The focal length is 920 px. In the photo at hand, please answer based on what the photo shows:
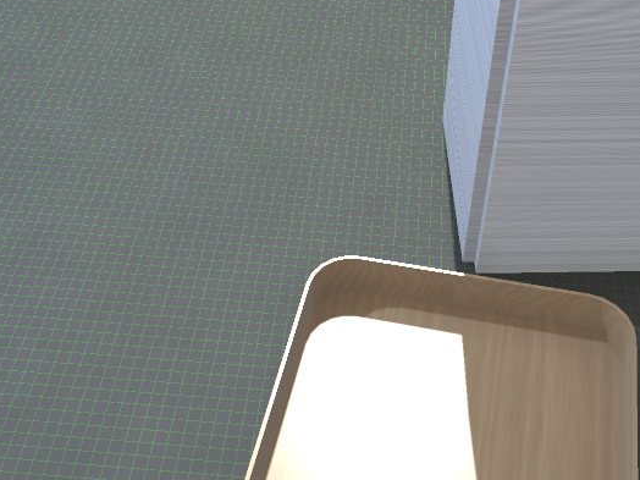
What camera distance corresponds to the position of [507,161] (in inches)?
25.87

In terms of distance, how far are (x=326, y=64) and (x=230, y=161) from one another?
0.172 metres

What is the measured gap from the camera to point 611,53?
1.916ft

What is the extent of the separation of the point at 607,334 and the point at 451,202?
0.185 m

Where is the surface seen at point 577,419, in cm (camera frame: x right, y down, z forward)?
(18.5, 12.9, 66.0)

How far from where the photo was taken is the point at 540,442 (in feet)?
2.127

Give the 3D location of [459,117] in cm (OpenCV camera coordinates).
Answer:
(11.8, -10.3, 76.4)

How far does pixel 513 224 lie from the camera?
70.7 cm

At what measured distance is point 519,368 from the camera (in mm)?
690

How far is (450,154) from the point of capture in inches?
32.76

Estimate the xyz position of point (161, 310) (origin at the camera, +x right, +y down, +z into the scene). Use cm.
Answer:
(-12.6, 5.6, 73.6)

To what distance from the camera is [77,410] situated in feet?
2.222

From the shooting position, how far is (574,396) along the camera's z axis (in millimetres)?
672

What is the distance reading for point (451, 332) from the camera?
0.712 metres
